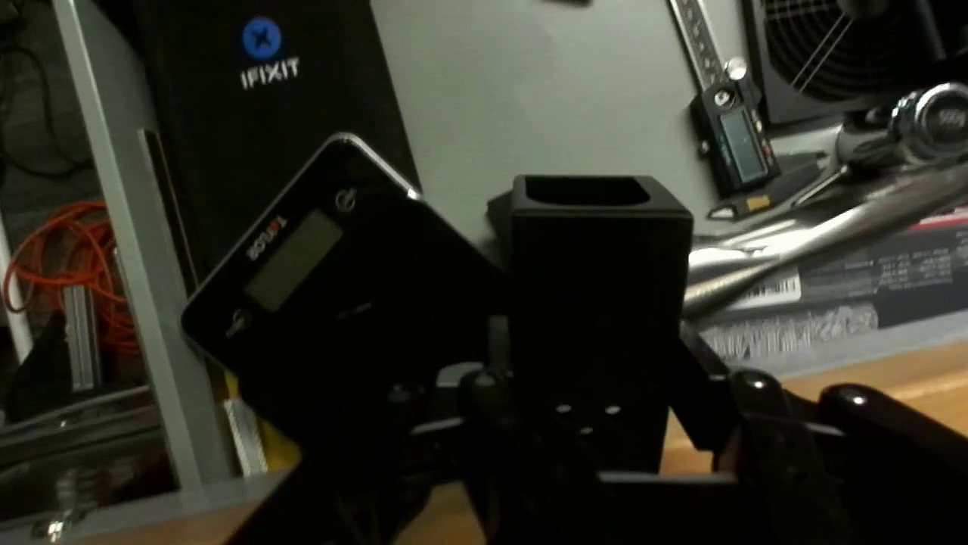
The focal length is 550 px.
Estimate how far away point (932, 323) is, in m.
0.253
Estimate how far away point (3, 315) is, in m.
1.175
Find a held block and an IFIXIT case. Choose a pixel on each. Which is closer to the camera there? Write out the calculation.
Held block: pixel (598, 302), depth ≈ 14.1 cm
IFIXIT case: pixel (287, 113), depth ≈ 31.2 cm
Depths: 14.1 < 31.2
Closer: held block
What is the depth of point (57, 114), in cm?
117.8
